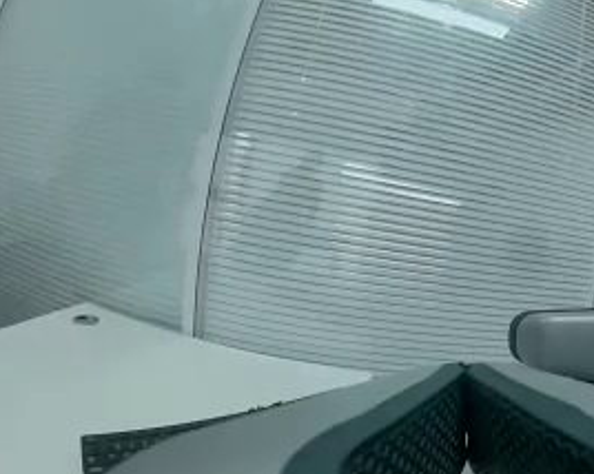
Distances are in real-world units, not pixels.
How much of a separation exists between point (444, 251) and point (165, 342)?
706 millimetres

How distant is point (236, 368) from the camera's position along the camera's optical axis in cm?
77.7

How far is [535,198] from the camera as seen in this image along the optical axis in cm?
67.3

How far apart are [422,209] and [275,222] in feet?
1.13

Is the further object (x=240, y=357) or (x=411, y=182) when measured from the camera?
(x=240, y=357)

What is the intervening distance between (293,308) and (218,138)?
0.44 m

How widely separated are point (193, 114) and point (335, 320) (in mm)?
600

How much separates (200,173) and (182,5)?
0.45 meters

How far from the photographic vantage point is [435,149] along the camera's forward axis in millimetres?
724

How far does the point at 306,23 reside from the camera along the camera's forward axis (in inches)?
30.41

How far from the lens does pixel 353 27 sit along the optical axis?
746 millimetres

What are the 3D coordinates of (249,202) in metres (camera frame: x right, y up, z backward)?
(-0.112, 0.079, -0.838)

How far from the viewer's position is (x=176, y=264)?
89.6 cm

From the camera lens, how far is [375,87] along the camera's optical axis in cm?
74.5

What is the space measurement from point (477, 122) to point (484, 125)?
0.72 inches

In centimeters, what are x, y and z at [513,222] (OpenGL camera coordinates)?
(51.1, 2.9, -69.3)

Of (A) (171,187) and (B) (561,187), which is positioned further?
(A) (171,187)

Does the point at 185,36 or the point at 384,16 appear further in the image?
the point at 185,36

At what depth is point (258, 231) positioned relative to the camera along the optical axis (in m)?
0.84

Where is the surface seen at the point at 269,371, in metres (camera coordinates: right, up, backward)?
(-0.074, -0.296, -0.781)

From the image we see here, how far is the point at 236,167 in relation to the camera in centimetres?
83.8
